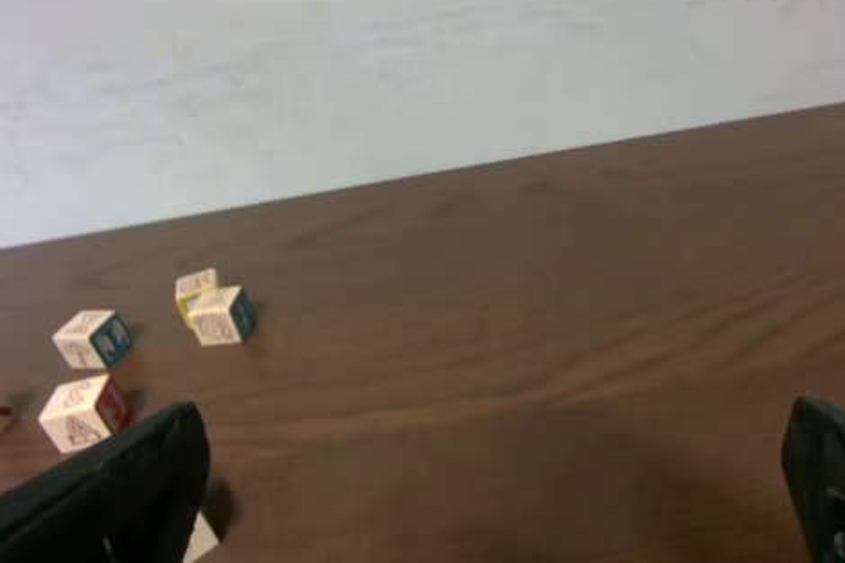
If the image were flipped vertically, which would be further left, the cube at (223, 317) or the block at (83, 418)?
the block
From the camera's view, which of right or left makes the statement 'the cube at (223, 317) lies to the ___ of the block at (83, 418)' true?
right
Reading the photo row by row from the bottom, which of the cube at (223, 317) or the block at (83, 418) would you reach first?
the block
